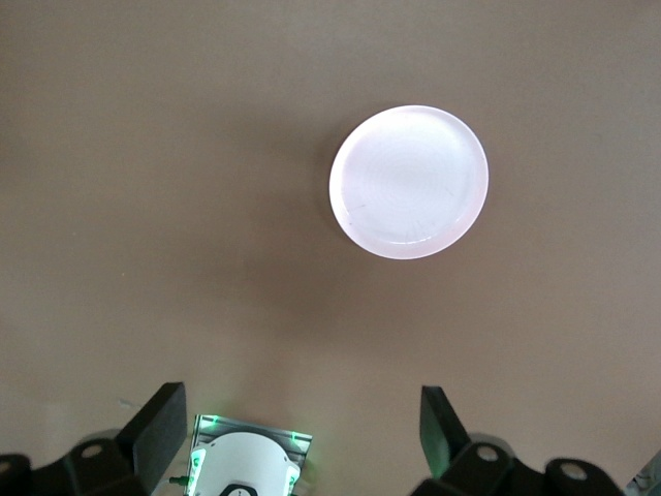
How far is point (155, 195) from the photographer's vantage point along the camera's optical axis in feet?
1.632

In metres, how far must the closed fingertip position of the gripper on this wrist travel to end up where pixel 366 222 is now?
0.357

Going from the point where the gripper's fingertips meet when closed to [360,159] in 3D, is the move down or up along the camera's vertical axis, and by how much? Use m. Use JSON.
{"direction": "up", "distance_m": 0.165}

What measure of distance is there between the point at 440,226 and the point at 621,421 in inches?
18.93

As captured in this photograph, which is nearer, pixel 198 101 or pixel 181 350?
pixel 198 101

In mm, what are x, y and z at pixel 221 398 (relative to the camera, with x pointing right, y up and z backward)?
(-179, -238, -639)

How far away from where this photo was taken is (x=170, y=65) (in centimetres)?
43.5

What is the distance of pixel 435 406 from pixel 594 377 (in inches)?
24.59

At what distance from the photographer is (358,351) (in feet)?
1.953

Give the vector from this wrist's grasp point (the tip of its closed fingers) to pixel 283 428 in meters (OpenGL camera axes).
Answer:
(-0.072, -0.239, -0.502)

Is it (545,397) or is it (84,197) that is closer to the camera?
(84,197)

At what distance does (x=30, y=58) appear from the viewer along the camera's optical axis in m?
0.433

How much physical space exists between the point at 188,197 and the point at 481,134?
361 mm

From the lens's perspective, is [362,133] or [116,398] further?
[116,398]

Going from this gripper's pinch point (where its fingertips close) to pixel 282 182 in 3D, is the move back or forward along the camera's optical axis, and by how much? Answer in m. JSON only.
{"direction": "forward", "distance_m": 0.324}

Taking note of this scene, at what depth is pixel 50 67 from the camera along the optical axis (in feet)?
1.432

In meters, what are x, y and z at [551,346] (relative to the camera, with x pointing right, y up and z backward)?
(0.323, -0.143, -0.587)

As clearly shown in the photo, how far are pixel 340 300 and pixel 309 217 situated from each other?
0.421 ft

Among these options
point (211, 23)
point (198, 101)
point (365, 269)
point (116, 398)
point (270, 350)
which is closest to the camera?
point (211, 23)

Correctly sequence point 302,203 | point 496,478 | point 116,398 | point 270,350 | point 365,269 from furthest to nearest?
point 116,398
point 270,350
point 365,269
point 302,203
point 496,478

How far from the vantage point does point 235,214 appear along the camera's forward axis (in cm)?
50.7

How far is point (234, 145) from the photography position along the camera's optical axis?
470 millimetres

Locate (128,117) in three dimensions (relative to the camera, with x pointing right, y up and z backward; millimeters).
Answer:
(-236, 153, -458)

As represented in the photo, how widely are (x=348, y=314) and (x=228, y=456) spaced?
11.91 inches

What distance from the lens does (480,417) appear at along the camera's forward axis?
650 millimetres

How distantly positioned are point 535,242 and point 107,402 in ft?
2.279

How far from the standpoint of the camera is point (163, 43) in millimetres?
425
